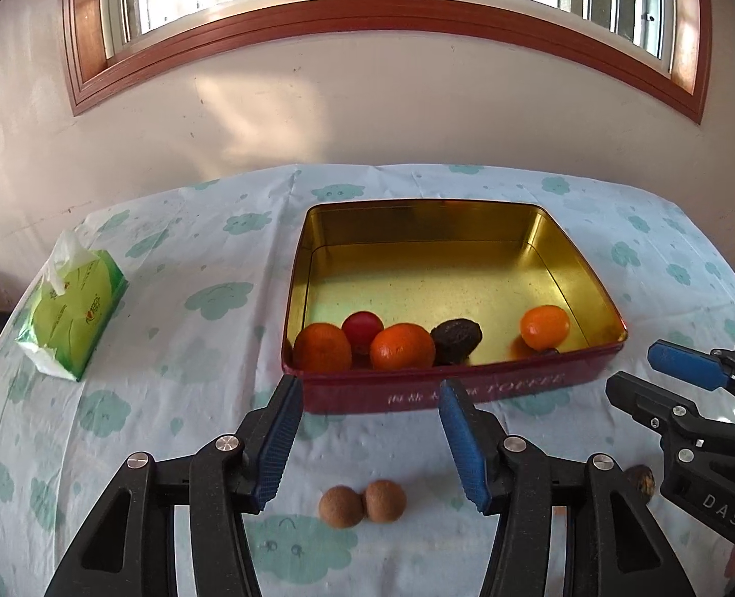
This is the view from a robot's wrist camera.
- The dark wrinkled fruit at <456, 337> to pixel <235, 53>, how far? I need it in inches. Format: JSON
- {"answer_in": 23}
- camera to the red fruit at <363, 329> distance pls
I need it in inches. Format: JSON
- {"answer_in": 8}
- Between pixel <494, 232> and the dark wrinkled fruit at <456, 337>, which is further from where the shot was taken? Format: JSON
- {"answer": "pixel <494, 232>"}
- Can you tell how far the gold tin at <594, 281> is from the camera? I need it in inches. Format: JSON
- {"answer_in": 8}
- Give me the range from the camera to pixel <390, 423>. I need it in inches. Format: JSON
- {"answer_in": 7}
